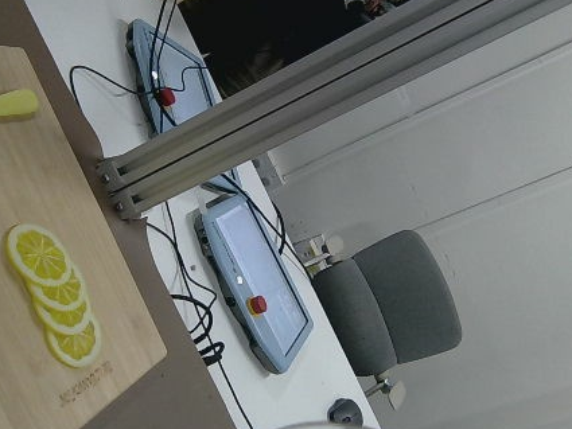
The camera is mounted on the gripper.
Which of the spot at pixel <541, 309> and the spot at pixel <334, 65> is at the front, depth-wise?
spot at pixel <334, 65>
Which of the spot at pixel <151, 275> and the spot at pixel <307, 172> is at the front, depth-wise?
spot at pixel <151, 275>
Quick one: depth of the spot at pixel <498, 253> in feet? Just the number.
8.1
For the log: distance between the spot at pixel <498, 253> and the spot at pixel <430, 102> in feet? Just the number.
2.1
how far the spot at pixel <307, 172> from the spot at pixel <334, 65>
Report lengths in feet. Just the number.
6.8
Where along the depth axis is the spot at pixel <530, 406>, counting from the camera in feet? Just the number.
8.4
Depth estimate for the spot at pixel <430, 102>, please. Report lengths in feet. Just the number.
7.9
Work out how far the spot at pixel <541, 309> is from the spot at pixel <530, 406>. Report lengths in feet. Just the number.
1.4
